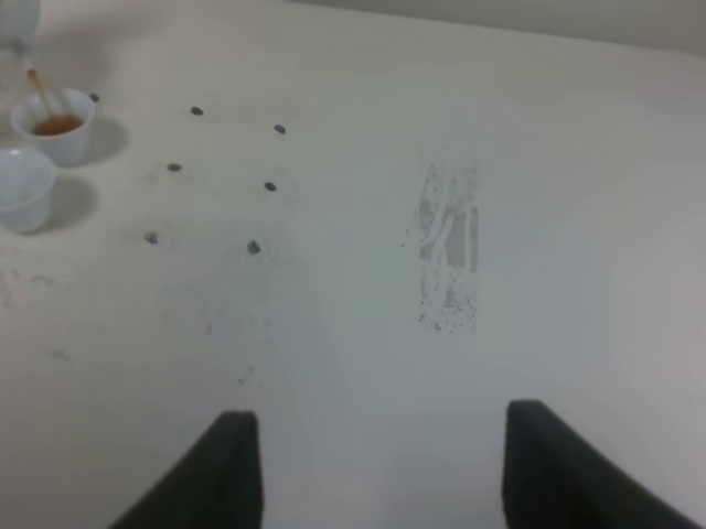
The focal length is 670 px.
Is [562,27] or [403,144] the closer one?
[403,144]

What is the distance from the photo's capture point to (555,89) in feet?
2.090

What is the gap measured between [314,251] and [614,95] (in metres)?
0.351

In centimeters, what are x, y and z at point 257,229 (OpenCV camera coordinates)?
(-7.1, -2.6, 48.7)

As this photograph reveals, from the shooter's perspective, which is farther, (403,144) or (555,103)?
(555,103)

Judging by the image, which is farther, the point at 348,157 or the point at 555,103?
the point at 555,103

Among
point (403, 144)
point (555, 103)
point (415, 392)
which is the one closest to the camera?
point (415, 392)

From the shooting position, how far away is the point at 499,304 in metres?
0.464

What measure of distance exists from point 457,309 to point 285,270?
121 millimetres

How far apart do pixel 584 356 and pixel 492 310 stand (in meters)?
0.065

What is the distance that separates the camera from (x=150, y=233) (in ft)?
1.559

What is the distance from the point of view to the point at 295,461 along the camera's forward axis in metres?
0.378

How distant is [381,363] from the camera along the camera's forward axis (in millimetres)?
425

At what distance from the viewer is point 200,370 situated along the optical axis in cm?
40.9

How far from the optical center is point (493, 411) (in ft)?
1.346

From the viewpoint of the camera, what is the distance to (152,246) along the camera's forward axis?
468mm

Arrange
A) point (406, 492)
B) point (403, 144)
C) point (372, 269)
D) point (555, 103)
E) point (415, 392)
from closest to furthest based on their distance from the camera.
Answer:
1. point (406, 492)
2. point (415, 392)
3. point (372, 269)
4. point (403, 144)
5. point (555, 103)

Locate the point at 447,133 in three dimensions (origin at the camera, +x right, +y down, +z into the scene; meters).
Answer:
(0.079, -0.114, 0.580)

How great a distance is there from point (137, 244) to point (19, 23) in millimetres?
225

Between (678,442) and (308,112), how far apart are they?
37.6cm

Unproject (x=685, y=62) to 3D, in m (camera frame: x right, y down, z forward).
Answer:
(0.335, -0.207, 0.690)

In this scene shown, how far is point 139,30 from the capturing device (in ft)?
2.076

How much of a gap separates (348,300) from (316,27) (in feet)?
1.105
